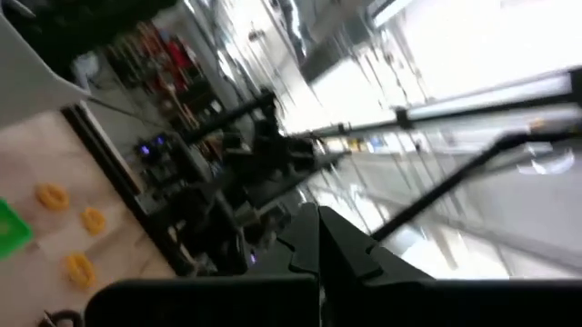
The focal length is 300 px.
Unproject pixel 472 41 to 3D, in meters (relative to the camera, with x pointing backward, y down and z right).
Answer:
(-2.280, -0.977, 1.398)

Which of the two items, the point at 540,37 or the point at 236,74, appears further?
the point at 236,74

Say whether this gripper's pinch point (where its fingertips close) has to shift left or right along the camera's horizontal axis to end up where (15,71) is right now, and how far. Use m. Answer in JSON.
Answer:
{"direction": "left", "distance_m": 0.323}

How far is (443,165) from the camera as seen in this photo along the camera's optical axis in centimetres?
332.0

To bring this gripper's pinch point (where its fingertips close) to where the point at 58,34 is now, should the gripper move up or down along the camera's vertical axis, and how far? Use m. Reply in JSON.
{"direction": "up", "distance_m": 0.181}

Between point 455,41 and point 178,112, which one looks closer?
point 455,41

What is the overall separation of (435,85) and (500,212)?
147.3 cm

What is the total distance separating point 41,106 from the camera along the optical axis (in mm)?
370

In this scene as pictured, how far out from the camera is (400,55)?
116.03 inches

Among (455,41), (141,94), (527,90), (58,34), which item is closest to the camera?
(58,34)

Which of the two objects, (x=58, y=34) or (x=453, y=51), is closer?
(x=58, y=34)

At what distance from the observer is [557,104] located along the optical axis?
1.510 meters

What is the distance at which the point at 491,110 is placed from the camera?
1898 millimetres

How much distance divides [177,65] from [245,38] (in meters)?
1.184

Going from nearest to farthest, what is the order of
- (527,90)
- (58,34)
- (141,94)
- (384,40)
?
(58,34) → (527,90) → (384,40) → (141,94)

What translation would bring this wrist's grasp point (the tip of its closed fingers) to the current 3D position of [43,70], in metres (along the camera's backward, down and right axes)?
(-0.225, -0.129, -0.297)

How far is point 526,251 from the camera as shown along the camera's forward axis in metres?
2.926

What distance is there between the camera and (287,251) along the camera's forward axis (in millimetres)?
70

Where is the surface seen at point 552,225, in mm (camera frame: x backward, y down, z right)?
(-2585, 529, 2296)

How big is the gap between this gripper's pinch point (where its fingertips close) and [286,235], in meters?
0.033

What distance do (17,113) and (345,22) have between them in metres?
3.373

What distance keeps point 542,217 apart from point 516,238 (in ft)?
1.469

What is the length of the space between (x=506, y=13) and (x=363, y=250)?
2.628 m

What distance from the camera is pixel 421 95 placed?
2.980 meters

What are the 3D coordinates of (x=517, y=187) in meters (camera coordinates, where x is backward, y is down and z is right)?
(-2.693, 0.198, 2.072)

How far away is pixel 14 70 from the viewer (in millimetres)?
328

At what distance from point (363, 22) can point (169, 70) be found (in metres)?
2.858
